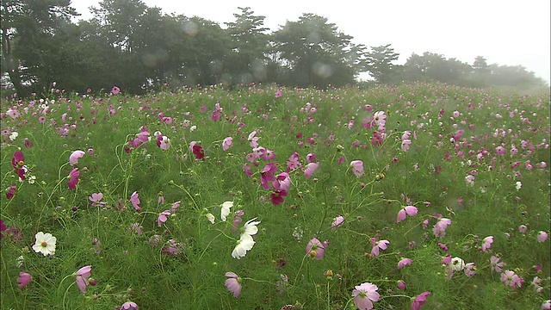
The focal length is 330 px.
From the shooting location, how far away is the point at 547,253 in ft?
8.16

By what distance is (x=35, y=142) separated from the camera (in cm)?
286

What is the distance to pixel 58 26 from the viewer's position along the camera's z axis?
17.0ft

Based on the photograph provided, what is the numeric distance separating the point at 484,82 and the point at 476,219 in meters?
30.2

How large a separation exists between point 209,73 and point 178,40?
200 centimetres

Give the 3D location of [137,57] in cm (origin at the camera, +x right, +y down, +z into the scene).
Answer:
(-313, -221, 754)

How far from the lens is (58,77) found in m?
6.07

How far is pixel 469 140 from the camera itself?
169 inches

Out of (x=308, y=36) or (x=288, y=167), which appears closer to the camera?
(x=288, y=167)

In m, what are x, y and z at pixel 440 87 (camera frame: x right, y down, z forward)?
(4.81, -1.97, 9.71)

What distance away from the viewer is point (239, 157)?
2.67 meters

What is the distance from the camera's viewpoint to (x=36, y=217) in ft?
6.84

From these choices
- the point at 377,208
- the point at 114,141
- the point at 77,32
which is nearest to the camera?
the point at 377,208

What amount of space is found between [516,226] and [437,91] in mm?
6622

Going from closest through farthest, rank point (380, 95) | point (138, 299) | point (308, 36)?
1. point (138, 299)
2. point (380, 95)
3. point (308, 36)

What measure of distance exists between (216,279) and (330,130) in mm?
3290

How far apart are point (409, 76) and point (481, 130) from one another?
22.6 metres

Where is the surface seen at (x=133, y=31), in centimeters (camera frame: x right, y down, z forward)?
(-307, -268, 721)

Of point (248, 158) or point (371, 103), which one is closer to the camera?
point (248, 158)

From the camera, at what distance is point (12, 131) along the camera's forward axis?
3.32 m

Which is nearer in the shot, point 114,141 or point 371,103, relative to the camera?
point 114,141

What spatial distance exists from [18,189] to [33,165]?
367 millimetres

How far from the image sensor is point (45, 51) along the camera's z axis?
210 inches
